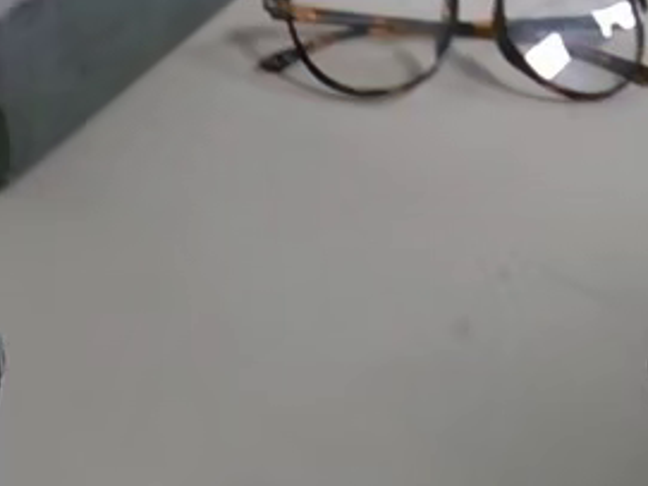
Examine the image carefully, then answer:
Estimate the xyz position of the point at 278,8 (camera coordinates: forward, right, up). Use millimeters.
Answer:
(302, -15, 74)

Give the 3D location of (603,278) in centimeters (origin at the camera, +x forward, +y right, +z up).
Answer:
(22.5, 6.4, -0.9)

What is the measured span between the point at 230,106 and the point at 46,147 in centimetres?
5.5

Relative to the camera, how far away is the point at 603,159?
26.5cm

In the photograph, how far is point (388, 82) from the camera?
28.4 centimetres

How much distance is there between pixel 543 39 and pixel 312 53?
75 millimetres

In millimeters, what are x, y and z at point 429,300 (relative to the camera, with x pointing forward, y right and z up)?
(212, 23, -13)

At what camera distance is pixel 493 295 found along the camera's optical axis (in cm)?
21.6

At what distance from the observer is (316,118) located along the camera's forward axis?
0.27 metres

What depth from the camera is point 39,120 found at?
23.3cm

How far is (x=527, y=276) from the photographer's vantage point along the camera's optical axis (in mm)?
223

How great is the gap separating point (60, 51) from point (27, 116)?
0.02 metres

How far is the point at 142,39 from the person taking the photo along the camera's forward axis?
0.27 metres

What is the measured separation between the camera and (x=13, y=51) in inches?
8.73

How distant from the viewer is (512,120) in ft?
0.90
